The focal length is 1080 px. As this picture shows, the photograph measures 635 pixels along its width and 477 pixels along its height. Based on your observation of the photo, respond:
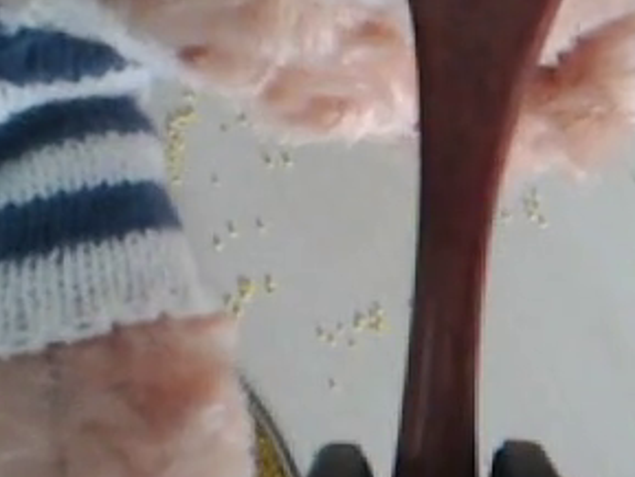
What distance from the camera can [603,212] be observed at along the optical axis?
0.282 metres

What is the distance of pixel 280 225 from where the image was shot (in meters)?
0.282

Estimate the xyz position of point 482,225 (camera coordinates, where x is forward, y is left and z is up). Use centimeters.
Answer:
(10.6, -1.6, 0.1)

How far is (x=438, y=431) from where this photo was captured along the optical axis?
0.102m

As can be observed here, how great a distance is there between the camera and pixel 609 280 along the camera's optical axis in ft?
0.923

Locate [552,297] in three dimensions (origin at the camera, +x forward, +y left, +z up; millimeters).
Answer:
(281, -62, -16)

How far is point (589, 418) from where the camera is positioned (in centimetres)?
28.0

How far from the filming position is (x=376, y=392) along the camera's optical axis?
0.921 feet

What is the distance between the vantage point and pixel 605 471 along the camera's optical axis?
0.279 metres

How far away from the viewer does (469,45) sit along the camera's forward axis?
0.107 meters

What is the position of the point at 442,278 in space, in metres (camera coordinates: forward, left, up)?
(0.105, -0.012, -0.004)

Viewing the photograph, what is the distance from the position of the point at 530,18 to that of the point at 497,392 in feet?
0.606

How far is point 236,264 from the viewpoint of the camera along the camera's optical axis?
0.923 ft
